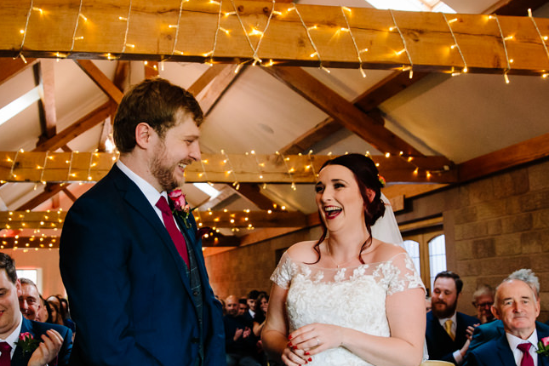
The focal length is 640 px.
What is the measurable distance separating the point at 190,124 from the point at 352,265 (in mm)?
775

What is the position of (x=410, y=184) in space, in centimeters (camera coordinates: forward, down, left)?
(815, 2, -173)

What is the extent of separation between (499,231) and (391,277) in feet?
16.5

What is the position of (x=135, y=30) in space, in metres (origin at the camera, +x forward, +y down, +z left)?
(3.25, -0.77, 0.70)

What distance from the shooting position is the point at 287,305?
2.13 metres

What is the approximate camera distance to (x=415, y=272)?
6.81 ft

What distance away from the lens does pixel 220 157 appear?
7.26 meters

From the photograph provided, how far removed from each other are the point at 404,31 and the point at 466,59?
1.25ft

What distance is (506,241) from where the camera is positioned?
21.3ft

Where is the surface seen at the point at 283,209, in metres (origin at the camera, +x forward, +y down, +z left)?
(11.28, 0.48, -0.16)

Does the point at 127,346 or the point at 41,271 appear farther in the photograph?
the point at 41,271

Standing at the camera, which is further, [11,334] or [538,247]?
[538,247]

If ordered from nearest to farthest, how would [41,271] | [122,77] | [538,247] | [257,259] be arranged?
[538,247] → [122,77] → [257,259] → [41,271]

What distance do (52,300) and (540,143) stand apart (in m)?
5.59

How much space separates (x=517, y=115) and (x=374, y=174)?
428cm

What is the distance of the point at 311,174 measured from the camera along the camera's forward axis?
7.24 metres

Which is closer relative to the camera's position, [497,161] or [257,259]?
[497,161]

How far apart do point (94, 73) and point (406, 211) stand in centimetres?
445

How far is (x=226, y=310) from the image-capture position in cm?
895

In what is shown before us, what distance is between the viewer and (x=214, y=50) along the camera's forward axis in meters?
3.32

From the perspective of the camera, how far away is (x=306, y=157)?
7.40m

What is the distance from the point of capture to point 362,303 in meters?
1.98

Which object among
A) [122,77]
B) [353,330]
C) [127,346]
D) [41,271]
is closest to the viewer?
[127,346]
